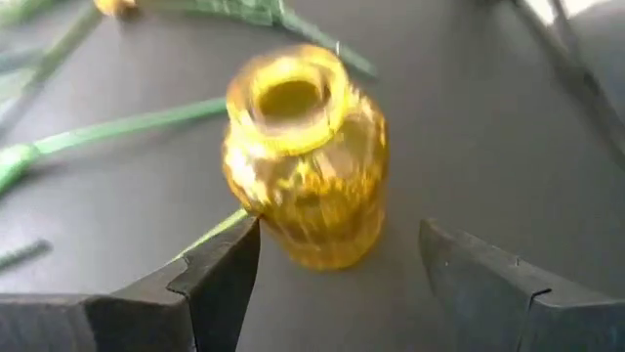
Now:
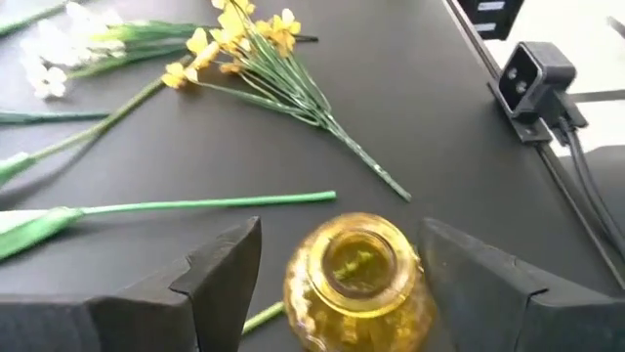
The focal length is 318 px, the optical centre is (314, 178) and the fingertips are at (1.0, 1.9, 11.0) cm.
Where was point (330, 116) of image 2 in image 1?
[282, 10]
